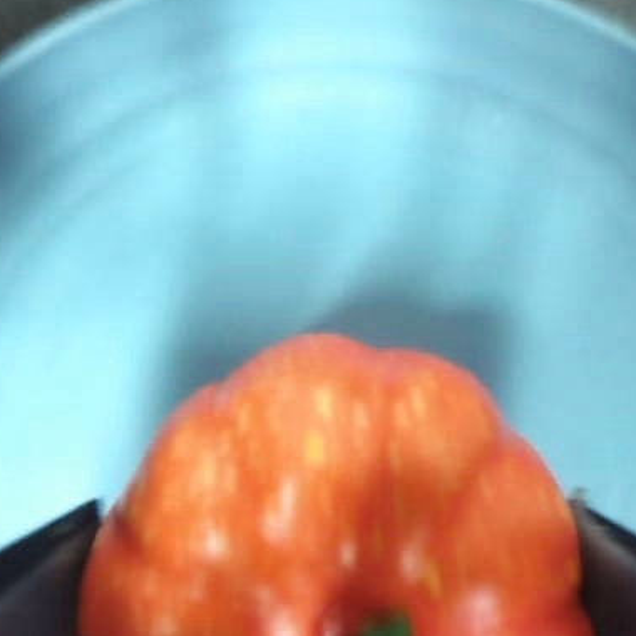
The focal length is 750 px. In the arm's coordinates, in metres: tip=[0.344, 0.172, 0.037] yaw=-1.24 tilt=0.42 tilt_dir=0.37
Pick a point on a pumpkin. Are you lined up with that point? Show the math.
Pumpkin: pixel (340, 553)
Where the gripper would land: (335, 519)
Error right in the image: about 0.000 m
Error up in the image: about 0.000 m
Image right, in the arm's axes = (cos(yaw), sin(yaw)) = (cos(-1.24), sin(-1.24)) = (0.325, -0.946)
Image up, in the arm's axes = (-sin(yaw), cos(yaw)) = (0.946, 0.325)
Move = error right * image right + error up * image up = 0.000 * (0.325, -0.946) + 0.000 * (0.946, 0.325) = (0.000, 0.000) m
Target = tip + move = (0.344, 0.172) + (0.000, 0.000) = (0.344, 0.172) m
Distance to move = sqrt(0.000^2 + 0.000^2) = 0.000 m
Lined up (within 0.02 m)? 0.000 < 0.02, so yes
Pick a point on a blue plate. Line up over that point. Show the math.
Blue plate: pixel (292, 194)
Where the gripper would land: (335, 519)
Error right in the image: about -0.011 m
Error up in the image: about 0.064 m
Image right, in the arm's axes = (cos(yaw), sin(yaw)) = (cos(-1.24), sin(-1.24)) = (0.325, -0.946)
Image up, in the arm's axes = (-sin(yaw), cos(yaw)) = (0.946, 0.325)
Move = error right * image right + error up * image up = -0.011 * (0.325, -0.946) + 0.064 * (0.946, 0.325) = (0.057, 0.031) m
Target = tip + move = (0.344, 0.172) + (0.057, 0.031) = (0.401, 0.203) m
Distance to move = sqrt(0.057^2 + 0.031^2) = 0.065 m
Already lined up (within 0.02 m)? 0.065 >= 0.02, so no
